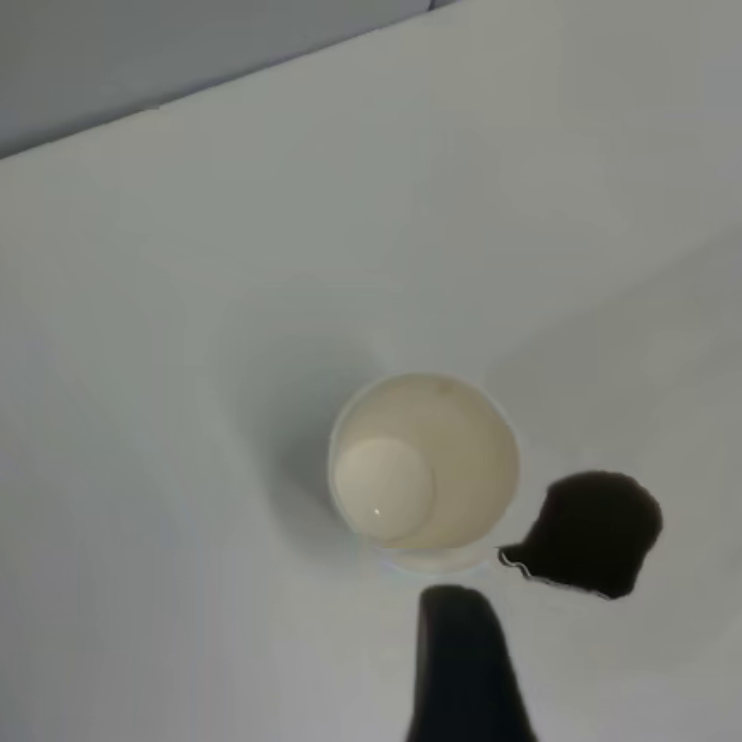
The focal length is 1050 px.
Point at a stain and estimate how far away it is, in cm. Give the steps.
Pixel: (595, 532)
Edge pixels: (558, 585), (612, 474)
Size in pixels = √((612 − 558)² + (585 − 474)²) = 123 px
True size ≈ 7.2 cm
Depth = focal length × true size ÷ size in pixels = 1050 × 7.2 ÷ 123 = 61.5 cm
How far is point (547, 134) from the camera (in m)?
0.647
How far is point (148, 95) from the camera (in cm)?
62.7
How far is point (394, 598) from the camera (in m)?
0.581
